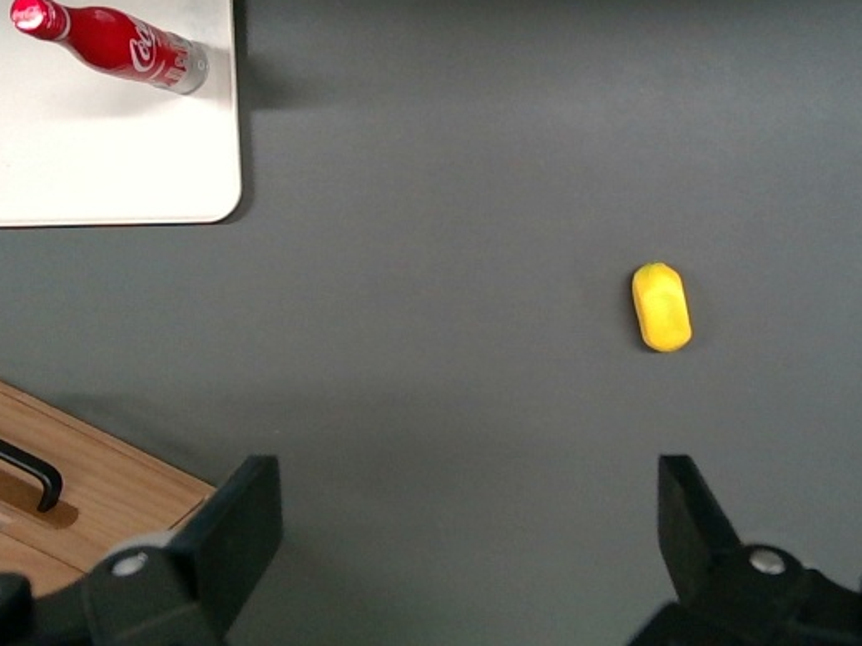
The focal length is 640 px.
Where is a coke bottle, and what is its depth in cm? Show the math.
Pixel: (115, 40)
Endpoints: (13, 0), (203, 80)
Apparent span = √((203 - 13)² + (80 - 0)²) = 206 px
True span ≈ 17.4 cm
Distance = focal length · true span / apparent span = 640 · 17.4 / 206 = 54.1 cm
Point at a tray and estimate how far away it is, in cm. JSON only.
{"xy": [62, 155], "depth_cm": 62.9}
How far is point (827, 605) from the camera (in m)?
0.092
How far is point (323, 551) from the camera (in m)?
0.647
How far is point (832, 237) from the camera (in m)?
0.598
